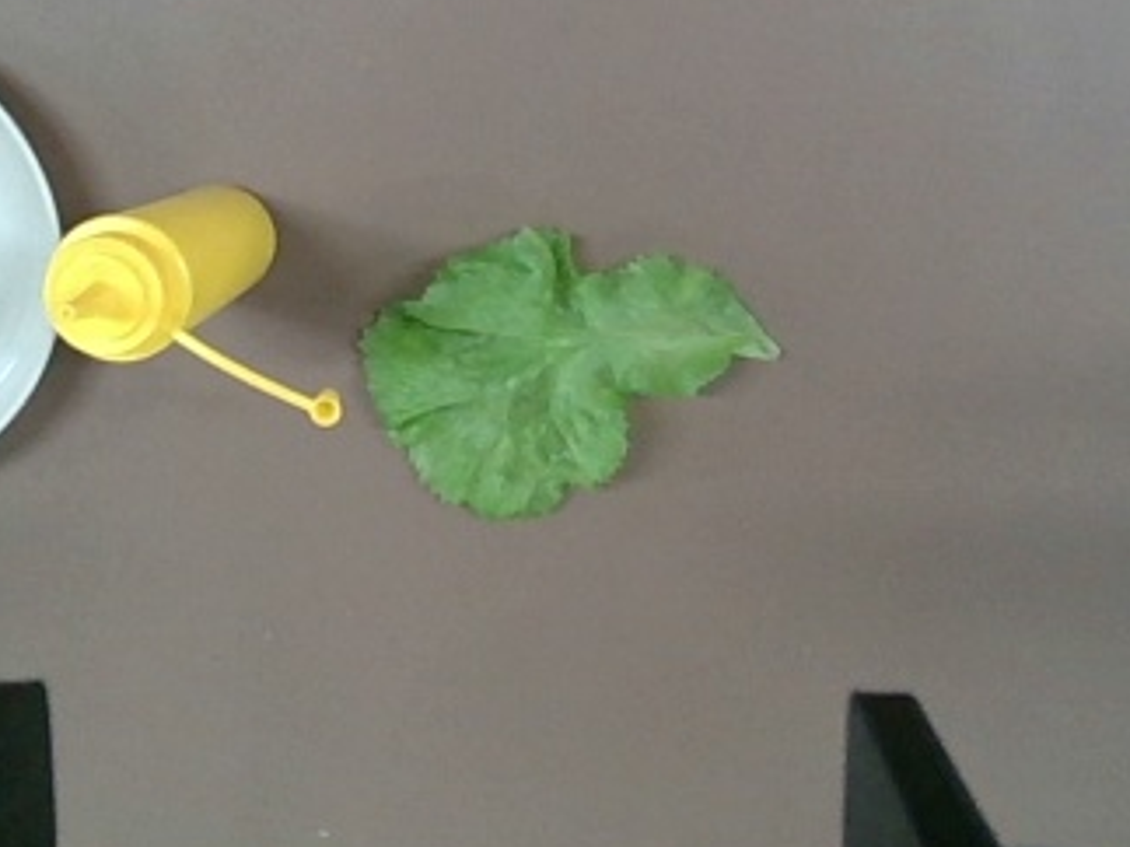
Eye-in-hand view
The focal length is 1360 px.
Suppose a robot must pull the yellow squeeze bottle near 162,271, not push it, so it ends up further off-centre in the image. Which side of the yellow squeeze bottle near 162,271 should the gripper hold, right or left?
left

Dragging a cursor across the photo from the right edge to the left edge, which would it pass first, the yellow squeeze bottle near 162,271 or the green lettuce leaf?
the green lettuce leaf

